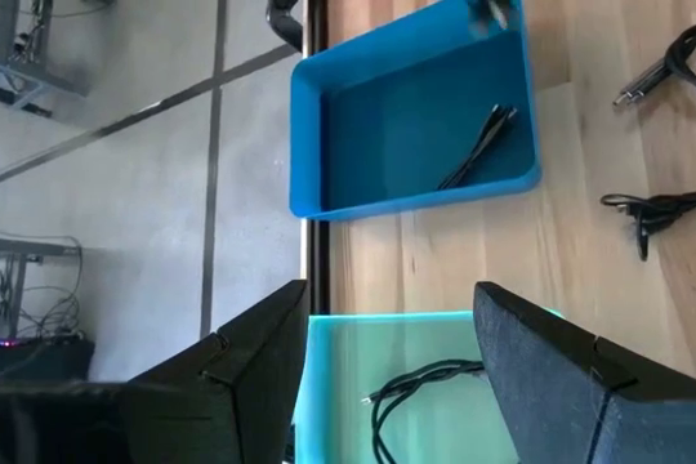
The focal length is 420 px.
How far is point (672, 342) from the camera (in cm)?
31.1
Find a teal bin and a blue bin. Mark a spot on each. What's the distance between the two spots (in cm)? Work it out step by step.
Teal bin: pixel (445, 427), depth: about 38.9 cm
Blue bin: pixel (396, 94), depth: about 48.1 cm
Offset across the image: about 34.4 cm
Depth offset = 48.1 - 38.9 = 9.2 cm
Total distance = sqrt(offset across the image^2 + depth offset^2) = sqrt(34.4^2 + 9.2^2) = 35.6 cm
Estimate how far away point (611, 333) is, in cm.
33.3
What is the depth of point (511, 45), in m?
0.416
